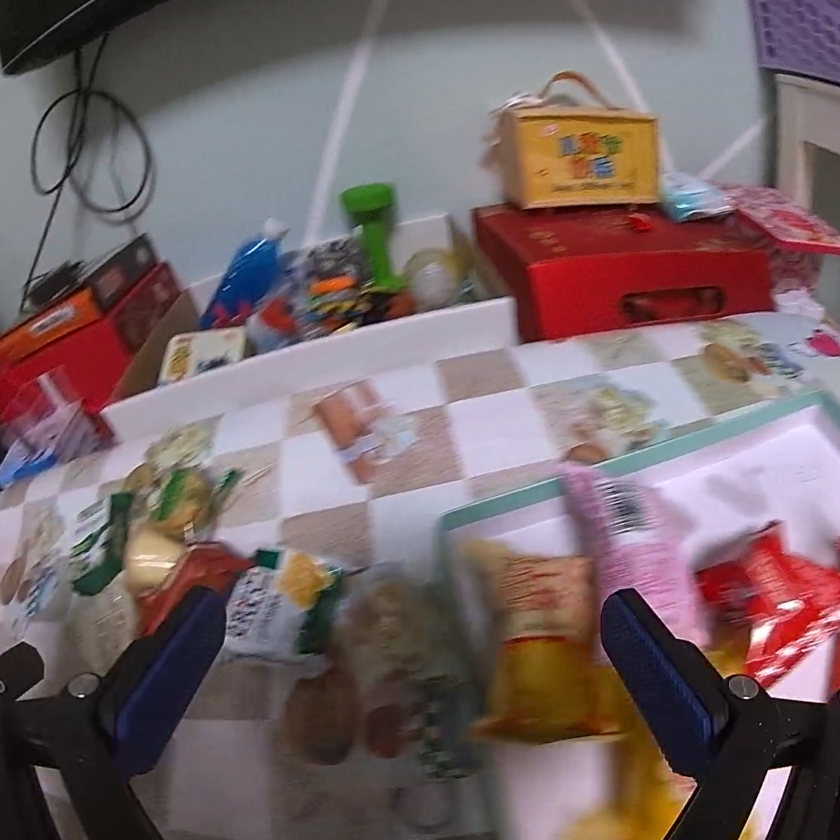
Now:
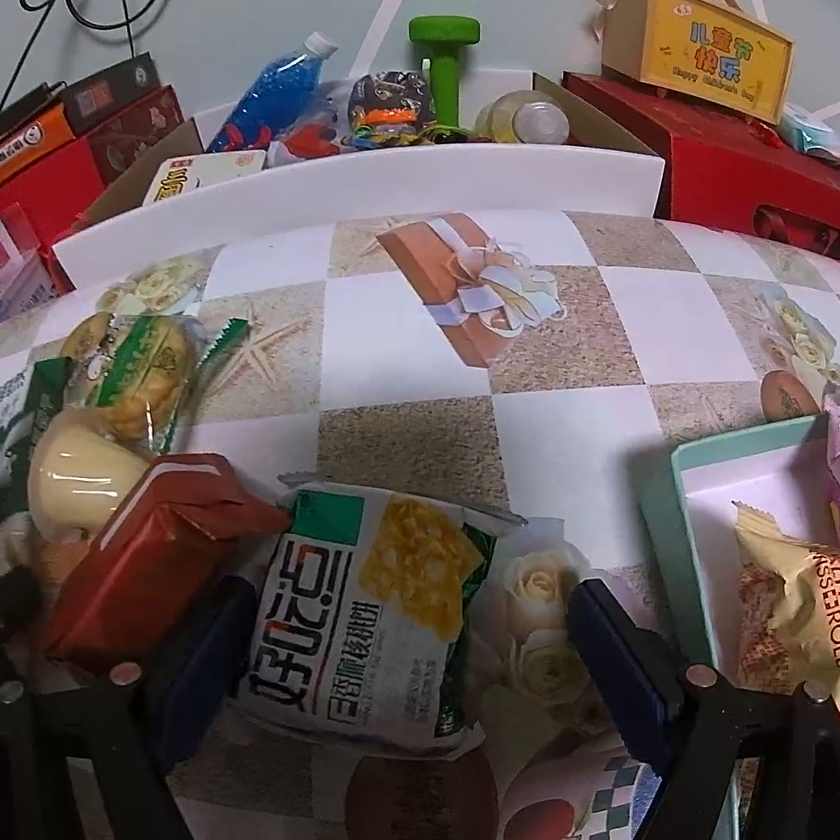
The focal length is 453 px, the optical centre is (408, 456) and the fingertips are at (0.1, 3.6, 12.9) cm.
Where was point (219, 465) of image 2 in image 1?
[220, 543]
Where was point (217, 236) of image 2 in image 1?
[216, 408]
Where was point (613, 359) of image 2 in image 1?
[444, 467]
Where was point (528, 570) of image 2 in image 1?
[381, 587]
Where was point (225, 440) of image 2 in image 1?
[231, 536]
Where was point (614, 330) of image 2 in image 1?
[449, 447]
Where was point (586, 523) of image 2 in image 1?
[415, 562]
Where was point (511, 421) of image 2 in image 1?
[377, 513]
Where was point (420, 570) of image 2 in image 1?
[301, 581]
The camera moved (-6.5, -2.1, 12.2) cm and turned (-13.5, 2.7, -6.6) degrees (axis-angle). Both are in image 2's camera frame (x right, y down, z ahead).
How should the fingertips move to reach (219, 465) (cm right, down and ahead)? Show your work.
In image 1: (220, 543)
Lens distortion: too large to triangulate
Depth ≈ 13.1 cm
Right of the camera ≈ -5.8 cm
Down from the camera ≈ 0.3 cm
Offset = (right, down, depth) - fingertips = (-5.8, 0.3, 13.1) - (0.1, 3.6, 12.9) = (-5.9, -3.3, 0.2) cm
If I closed now, would that point be between the fingertips? no
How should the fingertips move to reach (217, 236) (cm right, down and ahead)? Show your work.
In image 1: (216, 408)
Lens distortion: too large to triangulate
Depth ≈ 22.5 cm
Right of the camera ≈ -11.2 cm
Down from the camera ≈ -12.9 cm
Offset = (right, down, depth) - fingertips = (-11.2, -12.9, 22.5) - (0.1, 3.6, 12.9) = (-11.3, -16.5, 9.6) cm
If I closed now, would that point be between the fingertips? no
